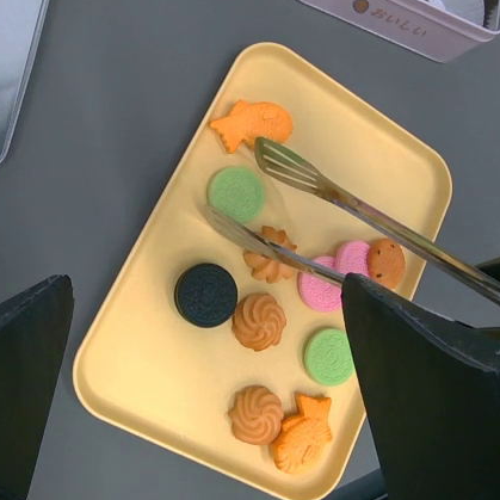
Query: With the camera turned upside down around its lens axis, which side of the black cookie located at column 205, row 288 would the orange cookie located at column 386, row 264 be on, right or left?
Result: left
Query: If I tell you to grab whichever is farther right in the image, which do you take, the orange cookie located at column 386, row 264 or the black cookie located at column 205, row 288?
Result: the orange cookie
Query: In normalised coordinates running from -1 at the left edge to +1 at the right edge, is the orange tray located at column 161, row 377's horizontal coordinate positive or negative?
Result: negative
